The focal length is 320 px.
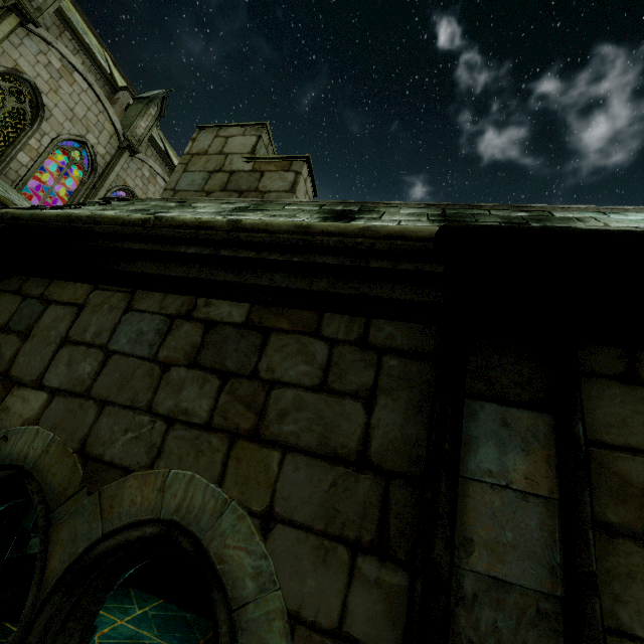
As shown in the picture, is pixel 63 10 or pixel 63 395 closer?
pixel 63 395

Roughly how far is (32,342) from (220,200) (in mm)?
2731

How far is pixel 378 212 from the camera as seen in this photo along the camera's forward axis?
3314 mm

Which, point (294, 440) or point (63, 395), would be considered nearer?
point (294, 440)

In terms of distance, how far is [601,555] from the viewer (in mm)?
1155

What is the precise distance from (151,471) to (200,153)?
5.24 meters

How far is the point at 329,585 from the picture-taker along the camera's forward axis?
1.27 metres

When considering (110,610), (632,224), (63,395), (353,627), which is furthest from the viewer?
(110,610)

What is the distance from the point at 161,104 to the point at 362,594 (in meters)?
25.8

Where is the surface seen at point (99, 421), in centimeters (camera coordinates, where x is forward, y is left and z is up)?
(180, 125, -55)

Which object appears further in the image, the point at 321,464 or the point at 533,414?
the point at 321,464

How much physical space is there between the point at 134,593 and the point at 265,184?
8001 millimetres

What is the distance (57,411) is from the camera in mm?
1879

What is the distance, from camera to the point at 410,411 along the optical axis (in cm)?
149

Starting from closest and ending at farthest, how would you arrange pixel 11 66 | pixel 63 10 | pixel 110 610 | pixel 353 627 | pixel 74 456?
pixel 353 627 < pixel 74 456 < pixel 110 610 < pixel 11 66 < pixel 63 10

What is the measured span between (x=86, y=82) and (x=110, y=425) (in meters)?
21.5

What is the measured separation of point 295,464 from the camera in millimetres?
1493

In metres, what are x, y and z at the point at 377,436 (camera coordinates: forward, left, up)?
(1.47, -0.25, -0.52)

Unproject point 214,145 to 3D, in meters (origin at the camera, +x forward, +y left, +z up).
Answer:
(5.31, 1.77, 2.91)

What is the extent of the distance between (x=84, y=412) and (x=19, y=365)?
2.26ft

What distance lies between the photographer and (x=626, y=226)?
2.59m

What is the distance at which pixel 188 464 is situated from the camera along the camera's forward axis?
1590 millimetres

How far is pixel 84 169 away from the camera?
54.2 feet
